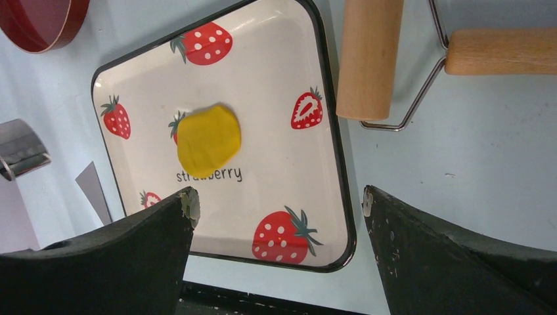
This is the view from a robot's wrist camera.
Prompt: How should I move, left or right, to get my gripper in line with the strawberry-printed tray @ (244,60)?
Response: left

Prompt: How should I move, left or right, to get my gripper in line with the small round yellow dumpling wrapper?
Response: left

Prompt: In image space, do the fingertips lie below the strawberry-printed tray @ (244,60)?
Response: yes

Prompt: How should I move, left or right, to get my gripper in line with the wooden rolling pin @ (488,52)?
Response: right

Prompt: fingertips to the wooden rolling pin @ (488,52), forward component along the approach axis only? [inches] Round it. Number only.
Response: 3

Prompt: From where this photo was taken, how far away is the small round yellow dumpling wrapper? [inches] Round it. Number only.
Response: 13

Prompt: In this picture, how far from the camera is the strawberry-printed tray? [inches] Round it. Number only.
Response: 11

